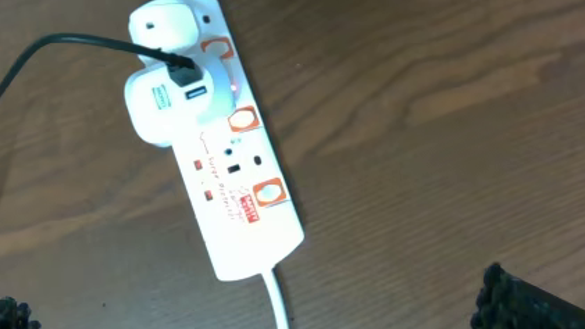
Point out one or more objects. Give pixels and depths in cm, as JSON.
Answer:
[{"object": "black plug", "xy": [185, 72], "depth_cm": 26.9}, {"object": "socket", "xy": [227, 174], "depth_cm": 30.5}]

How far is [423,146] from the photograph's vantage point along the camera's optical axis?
0.342 meters

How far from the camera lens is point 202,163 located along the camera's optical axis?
0.305 metres

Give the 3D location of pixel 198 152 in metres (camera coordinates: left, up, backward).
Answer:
(0.066, 0.009, -0.305)

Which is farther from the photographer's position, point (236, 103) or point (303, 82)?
point (303, 82)

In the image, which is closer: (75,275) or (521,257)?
(75,275)

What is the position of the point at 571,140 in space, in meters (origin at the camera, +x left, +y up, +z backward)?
(-0.197, 0.017, -0.346)

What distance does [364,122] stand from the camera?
345 millimetres

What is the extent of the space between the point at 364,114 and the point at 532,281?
164 millimetres

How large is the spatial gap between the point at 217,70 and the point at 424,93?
158mm

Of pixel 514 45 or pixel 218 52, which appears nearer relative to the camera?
pixel 218 52

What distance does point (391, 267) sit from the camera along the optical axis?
0.330 m

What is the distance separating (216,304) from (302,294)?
0.062 meters

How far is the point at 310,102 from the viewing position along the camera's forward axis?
34.3cm

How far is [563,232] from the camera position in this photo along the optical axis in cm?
34.0

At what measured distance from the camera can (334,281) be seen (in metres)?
0.329

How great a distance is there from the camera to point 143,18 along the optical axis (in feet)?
1.018

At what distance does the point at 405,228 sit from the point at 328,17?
0.550 feet
